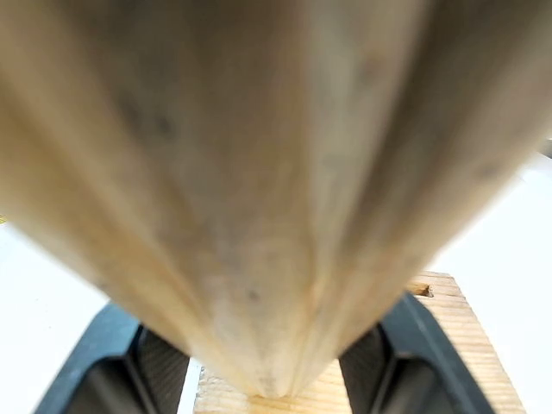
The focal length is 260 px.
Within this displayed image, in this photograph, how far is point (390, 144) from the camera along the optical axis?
39mm

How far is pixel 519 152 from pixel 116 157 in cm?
6.6

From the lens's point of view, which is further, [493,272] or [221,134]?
[493,272]

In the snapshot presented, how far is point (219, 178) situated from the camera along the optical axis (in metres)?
0.042

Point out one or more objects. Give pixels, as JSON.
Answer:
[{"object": "board", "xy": [458, 344]}]

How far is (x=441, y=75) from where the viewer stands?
3.8 centimetres

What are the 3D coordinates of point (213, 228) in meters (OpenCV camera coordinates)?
(-0.010, 0.001, 0.046)

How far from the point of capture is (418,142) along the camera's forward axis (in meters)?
0.040

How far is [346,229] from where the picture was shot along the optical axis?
4.7 cm

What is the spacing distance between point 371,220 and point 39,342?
0.264 metres

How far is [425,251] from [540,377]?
11.47 inches

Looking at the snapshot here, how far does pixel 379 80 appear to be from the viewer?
0.127 ft

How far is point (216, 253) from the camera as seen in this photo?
0.049 m

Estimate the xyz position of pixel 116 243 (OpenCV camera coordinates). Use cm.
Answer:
(-2.9, 0.4, 5.0)

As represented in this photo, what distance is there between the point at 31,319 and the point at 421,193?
0.944 ft

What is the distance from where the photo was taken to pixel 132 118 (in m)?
0.040

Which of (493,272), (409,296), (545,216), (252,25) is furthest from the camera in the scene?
(545,216)

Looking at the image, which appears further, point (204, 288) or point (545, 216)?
point (545, 216)
